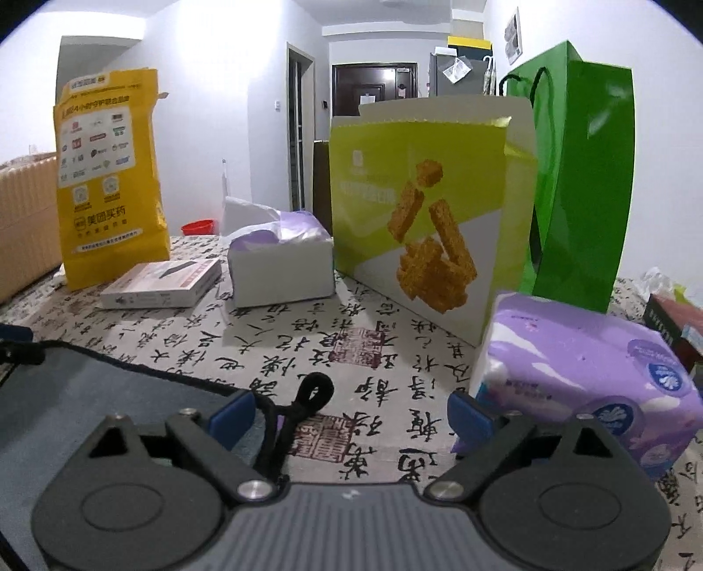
Measured from the camera, is the spot at pixel (169, 366) farther than the spot at pixel (520, 118)? Yes or no? -> yes
Less than 20 cm from the camera: is that where the spot at pixel (601, 403) is? Yes or no? -> yes
Depth of the spot at pixel (338, 371) from the viewer in cm? Just the number. -> 22.4
